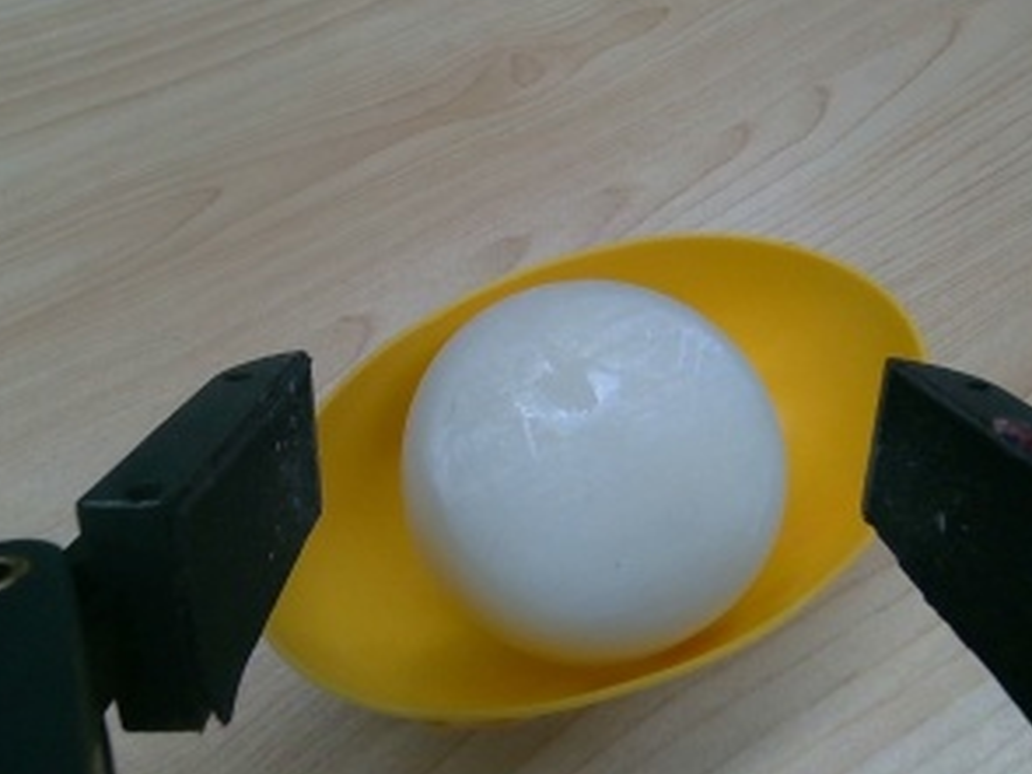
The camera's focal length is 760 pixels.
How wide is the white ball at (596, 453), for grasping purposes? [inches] 2.5in
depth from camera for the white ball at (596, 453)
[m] 0.117m
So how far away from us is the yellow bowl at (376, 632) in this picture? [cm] 13.2cm
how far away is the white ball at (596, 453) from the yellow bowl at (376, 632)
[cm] 5.1cm
